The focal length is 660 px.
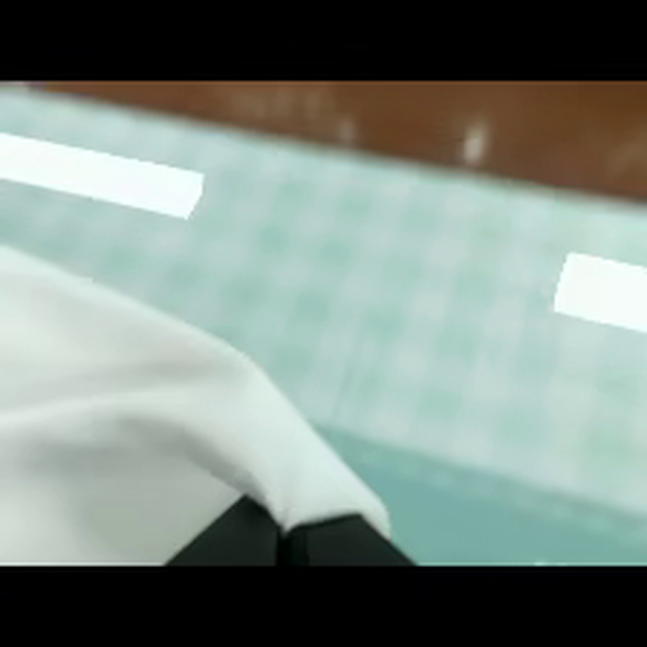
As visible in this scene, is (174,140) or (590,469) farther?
(174,140)

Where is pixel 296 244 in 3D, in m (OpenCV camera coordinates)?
(0.017, -0.130, 0.742)

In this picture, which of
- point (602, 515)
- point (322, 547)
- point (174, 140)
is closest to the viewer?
point (322, 547)

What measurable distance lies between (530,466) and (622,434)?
89 millimetres

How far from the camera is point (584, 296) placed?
0.672m

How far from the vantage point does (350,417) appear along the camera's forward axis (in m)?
0.645

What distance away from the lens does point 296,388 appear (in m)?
0.664

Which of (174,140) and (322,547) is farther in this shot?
(174,140)

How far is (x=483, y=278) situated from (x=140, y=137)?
0.458 meters

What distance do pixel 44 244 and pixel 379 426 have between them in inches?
17.36

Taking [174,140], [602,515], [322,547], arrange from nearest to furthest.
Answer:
[322,547] → [602,515] → [174,140]

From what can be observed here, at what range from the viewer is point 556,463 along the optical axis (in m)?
0.604

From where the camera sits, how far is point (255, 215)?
0.765 meters

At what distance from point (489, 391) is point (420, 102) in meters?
0.394

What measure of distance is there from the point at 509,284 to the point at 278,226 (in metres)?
0.260

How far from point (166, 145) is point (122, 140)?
0.195 ft

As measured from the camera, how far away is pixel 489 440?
2.031ft

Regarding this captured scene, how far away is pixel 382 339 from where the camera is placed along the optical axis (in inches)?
26.56

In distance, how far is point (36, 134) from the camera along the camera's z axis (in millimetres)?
854

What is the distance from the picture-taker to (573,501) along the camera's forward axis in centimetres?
59.2

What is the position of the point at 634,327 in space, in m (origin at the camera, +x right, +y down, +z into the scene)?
(0.346, -0.031, 0.652)

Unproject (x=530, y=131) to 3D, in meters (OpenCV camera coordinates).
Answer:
(0.294, -0.269, 0.783)

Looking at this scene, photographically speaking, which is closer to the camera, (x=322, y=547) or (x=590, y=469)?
(x=322, y=547)
